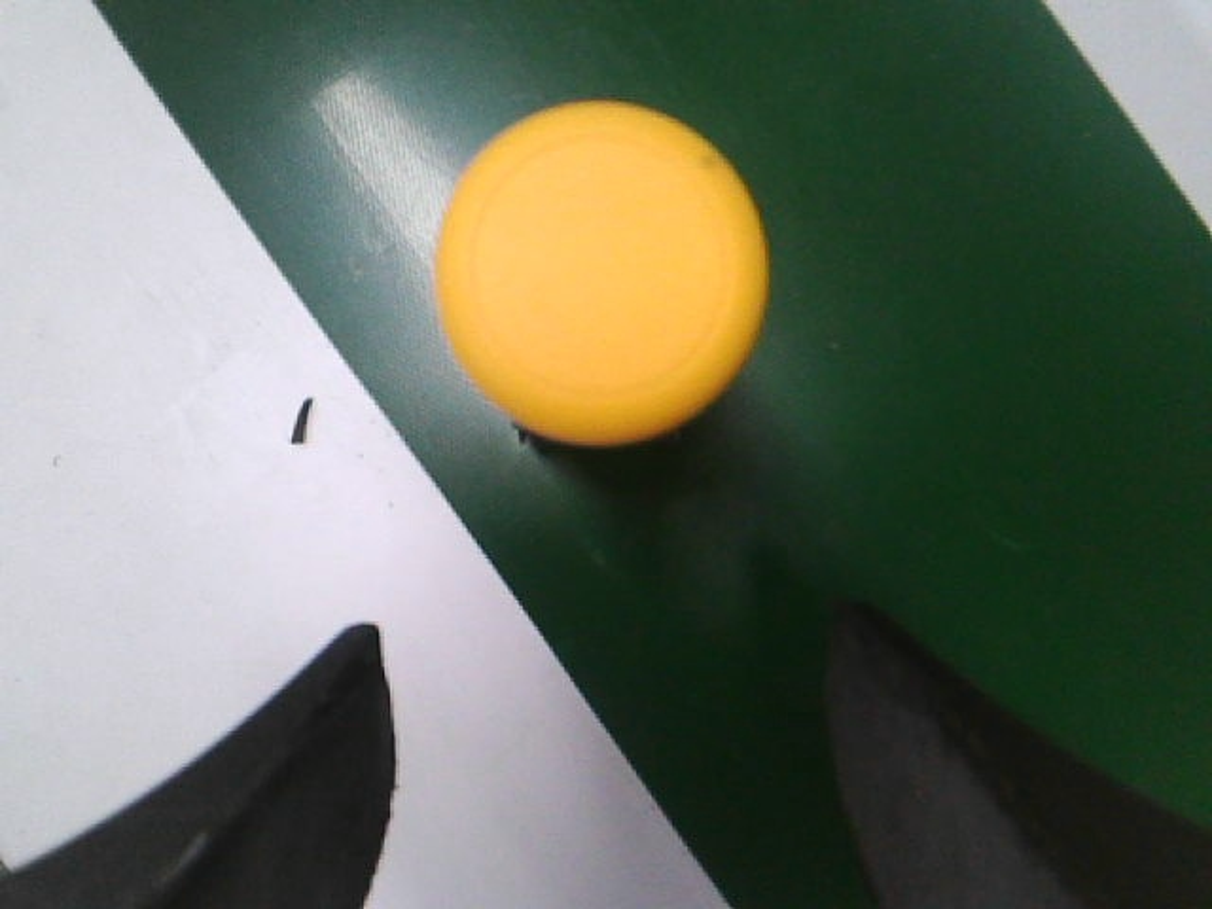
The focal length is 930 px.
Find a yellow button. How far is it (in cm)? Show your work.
Location: (603, 245)
Opposite edges: (481, 152), (720, 390)
Apparent size = √((720 − 481)² + (390 − 152)²) = 337 px
Physical size ≈ 3.0 cm
Distance from the camera = focal length × physical size ÷ apparent size = 930 × 3.0 ÷ 337 = 8.3 cm
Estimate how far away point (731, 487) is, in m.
0.18
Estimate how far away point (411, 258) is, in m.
0.18
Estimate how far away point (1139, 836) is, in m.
0.07
